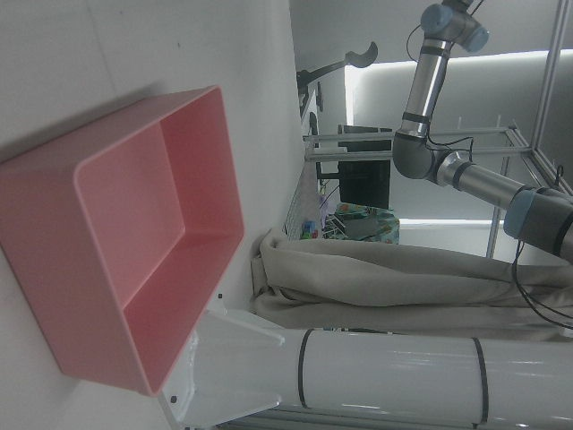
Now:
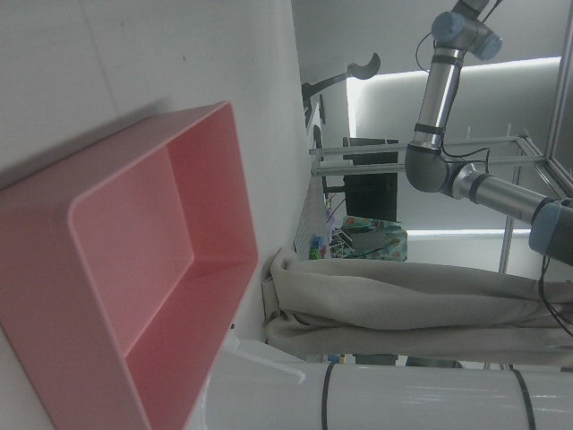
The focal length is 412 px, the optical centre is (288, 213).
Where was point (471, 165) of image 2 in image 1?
[456, 153]
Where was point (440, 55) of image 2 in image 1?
[428, 46]
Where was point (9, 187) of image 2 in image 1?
[21, 155]
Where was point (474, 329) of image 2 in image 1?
[449, 307]
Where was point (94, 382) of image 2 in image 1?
[93, 322]
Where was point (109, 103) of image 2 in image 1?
[108, 84]
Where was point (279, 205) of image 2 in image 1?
[271, 188]
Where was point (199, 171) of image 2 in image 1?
[190, 150]
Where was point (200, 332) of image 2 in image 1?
[188, 294]
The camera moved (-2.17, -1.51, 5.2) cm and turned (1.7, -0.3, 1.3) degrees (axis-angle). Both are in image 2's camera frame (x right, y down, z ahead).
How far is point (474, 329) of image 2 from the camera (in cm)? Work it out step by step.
Same point in image 1: (449, 307)
Lens distortion: small
Without the rotation = (449, 307) rotated by (-1.7, 0.3, -1.3) degrees = (455, 316)
Parallax in x = 455 - 474 = -19 px
Pixels from centre = 455 - 288 = 167 px
Depth = (focal length * move right - pixels from centre * move ahead) / parallax = (412 * (-2.17) - 167 * 5.2) / (-19) = (-894.04 - 868.4) / (-19) = -1762.44 / (-19) = 92.8 cm
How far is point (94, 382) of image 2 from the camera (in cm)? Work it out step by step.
Same point in image 1: (93, 322)
Lens distortion: small
Without the rotation = (93, 322) rotated by (-1.7, 0.3, -1.3) degrees = (97, 339)
Parallax in y = 339 - 382 = -43 px
Pixels from centre = 339 - 213 = 126 px
Depth = (focal length * move down - pixels from centre * move ahead) / parallax = (412 * (-1.51) - 126 * 5.2) / (-43) = (-622.12 - 655.2) / (-43) = -1277.32 / (-43) = 29.7 cm
